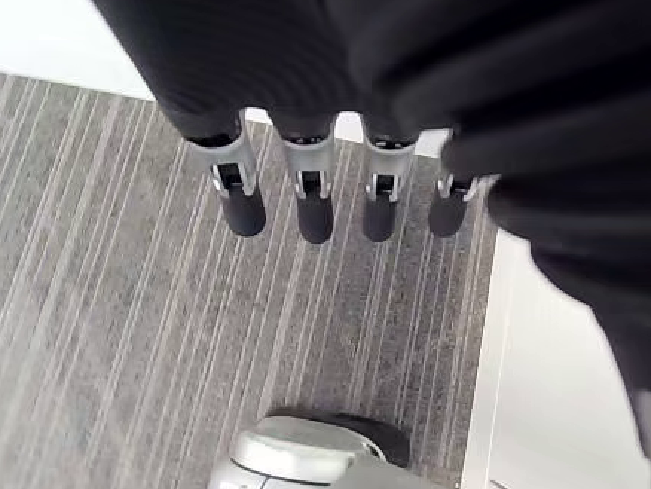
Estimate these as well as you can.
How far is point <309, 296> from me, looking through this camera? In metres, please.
0.597 m.
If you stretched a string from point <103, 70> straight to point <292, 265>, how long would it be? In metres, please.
0.346 m.
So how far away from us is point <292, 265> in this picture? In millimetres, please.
605 mm.
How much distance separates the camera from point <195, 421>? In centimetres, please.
58.2 cm.
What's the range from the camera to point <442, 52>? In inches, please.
2.4 in.
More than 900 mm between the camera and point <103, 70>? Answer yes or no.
No.
